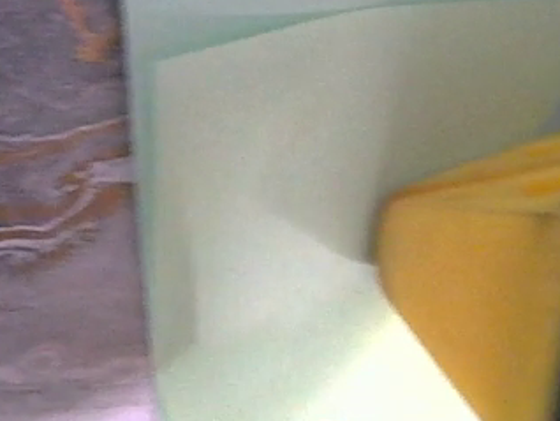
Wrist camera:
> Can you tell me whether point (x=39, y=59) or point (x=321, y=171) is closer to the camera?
point (x=39, y=59)
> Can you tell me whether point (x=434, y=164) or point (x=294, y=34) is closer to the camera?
point (x=294, y=34)
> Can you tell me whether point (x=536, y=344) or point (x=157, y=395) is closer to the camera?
point (x=536, y=344)
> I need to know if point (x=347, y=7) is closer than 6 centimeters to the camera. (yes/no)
no
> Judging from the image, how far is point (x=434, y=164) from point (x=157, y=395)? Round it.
6 centimeters
